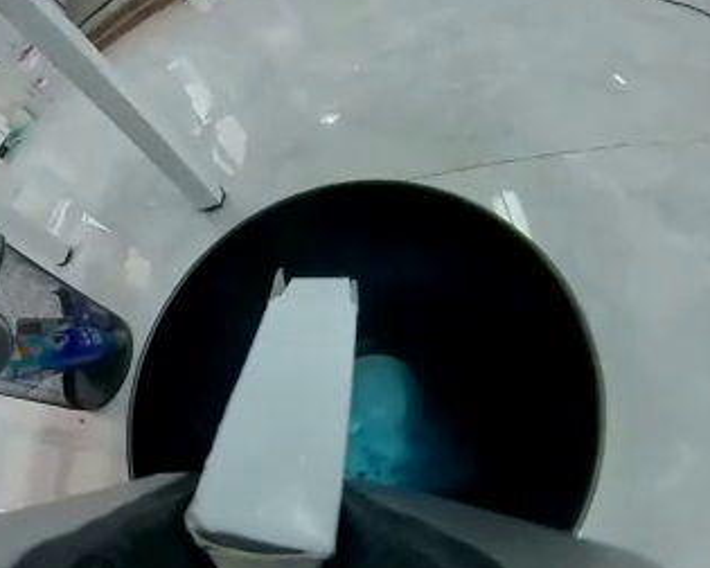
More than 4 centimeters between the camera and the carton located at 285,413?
yes
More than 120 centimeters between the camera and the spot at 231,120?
no
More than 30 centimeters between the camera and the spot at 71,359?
yes
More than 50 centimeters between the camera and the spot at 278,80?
yes
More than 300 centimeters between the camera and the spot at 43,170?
no
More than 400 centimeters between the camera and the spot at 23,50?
no
